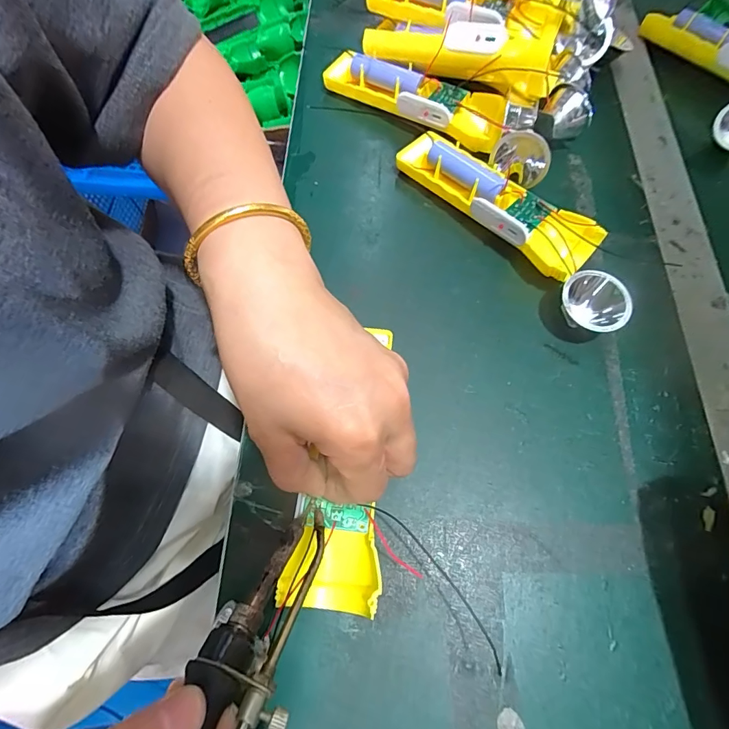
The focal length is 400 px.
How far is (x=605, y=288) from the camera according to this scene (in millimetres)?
274

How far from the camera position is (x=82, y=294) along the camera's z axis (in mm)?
212

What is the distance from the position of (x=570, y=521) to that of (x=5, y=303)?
0.30 meters

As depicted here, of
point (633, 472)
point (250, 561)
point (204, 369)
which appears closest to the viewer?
point (250, 561)

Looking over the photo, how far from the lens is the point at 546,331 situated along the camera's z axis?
29.2 centimetres

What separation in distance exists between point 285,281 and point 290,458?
0.08 metres

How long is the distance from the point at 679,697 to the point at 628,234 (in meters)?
0.30

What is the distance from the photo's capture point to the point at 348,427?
0.16 meters

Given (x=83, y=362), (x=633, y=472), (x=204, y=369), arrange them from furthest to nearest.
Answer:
(x=204, y=369) > (x=633, y=472) > (x=83, y=362)

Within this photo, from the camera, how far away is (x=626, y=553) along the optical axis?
0.772 feet

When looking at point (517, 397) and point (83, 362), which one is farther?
point (517, 397)

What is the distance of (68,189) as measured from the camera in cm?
20.4

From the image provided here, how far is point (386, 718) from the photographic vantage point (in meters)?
0.20

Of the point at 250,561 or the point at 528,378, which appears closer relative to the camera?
the point at 250,561

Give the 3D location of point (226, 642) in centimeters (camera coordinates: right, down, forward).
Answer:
(-5.3, 10.6, 15.3)

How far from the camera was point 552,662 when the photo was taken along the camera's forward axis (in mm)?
215

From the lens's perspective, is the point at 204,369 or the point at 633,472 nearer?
the point at 633,472

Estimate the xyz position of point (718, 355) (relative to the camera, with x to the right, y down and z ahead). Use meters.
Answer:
(0.248, -0.006, 0.284)

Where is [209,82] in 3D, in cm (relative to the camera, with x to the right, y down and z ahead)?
(-8.5, -15.5, 22.3)

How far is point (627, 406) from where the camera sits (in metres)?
0.27

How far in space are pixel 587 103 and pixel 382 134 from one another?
16.9cm

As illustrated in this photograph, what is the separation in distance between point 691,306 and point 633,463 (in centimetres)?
13.6

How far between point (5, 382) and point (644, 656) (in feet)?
1.13
